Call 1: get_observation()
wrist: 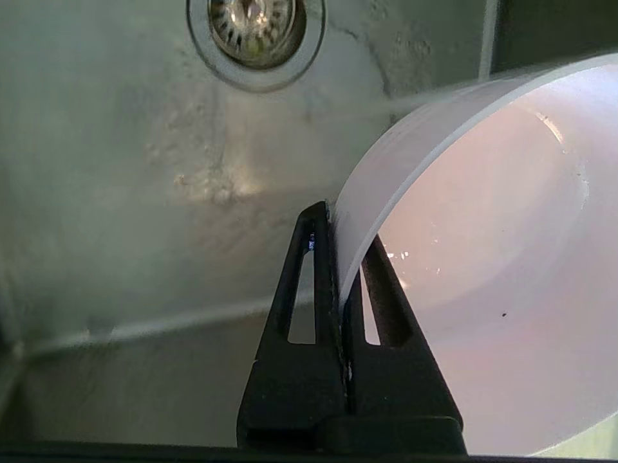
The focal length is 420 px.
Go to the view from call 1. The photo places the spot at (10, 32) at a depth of 28 centimeters.
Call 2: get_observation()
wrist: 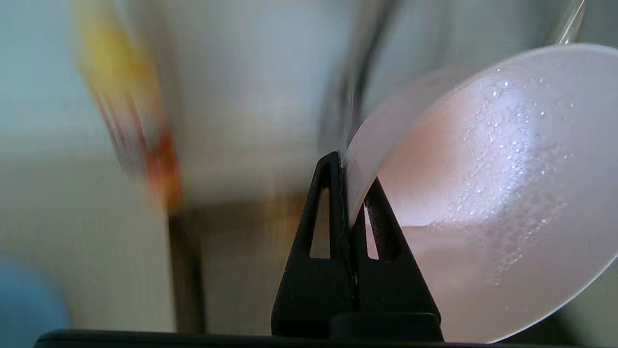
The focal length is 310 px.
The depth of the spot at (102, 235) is 37 centimeters.
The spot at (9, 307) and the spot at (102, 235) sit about 10 centimeters from each other.
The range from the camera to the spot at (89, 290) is 33 centimeters.
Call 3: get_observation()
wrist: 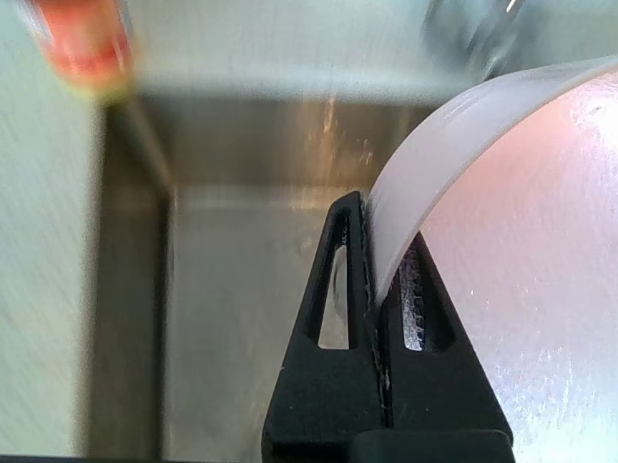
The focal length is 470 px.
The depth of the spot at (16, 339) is 27 centimeters.
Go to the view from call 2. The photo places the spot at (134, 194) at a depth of 40 centimeters.
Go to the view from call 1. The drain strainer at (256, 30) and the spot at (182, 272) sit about 22 centimeters from each other.
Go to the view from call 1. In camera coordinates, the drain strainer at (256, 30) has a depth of 34 centimeters.
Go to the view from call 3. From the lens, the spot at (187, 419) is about 46 centimeters away.
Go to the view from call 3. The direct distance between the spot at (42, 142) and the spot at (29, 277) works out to 9 centimeters.
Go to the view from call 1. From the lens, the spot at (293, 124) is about 38 centimeters away.
